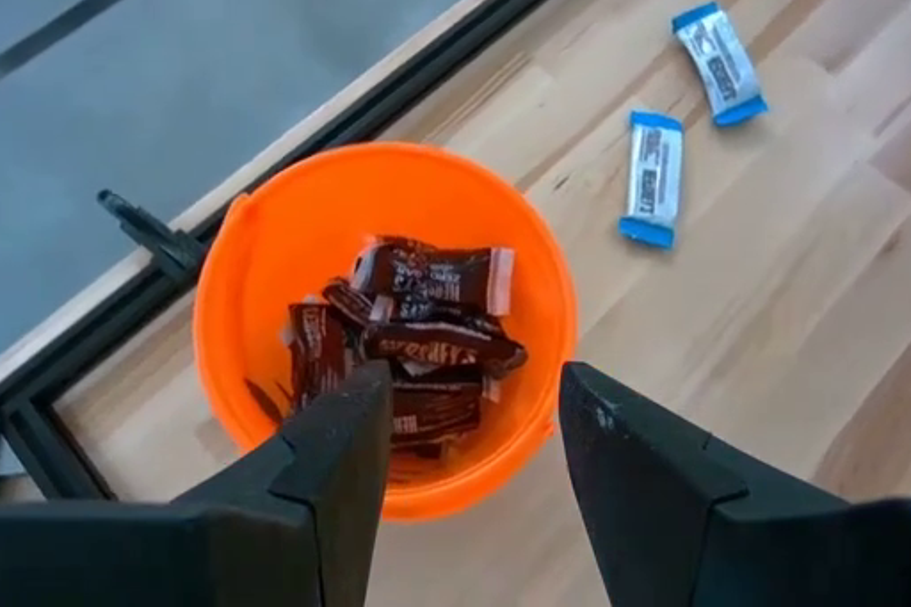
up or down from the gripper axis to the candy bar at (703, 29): up
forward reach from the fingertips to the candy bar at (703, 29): 0.328 m
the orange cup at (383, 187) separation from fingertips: 0.171 m
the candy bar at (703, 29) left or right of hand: right
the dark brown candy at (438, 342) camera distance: 0.263 m
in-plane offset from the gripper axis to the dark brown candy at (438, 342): left by 0.006 m / down by 0.056 m
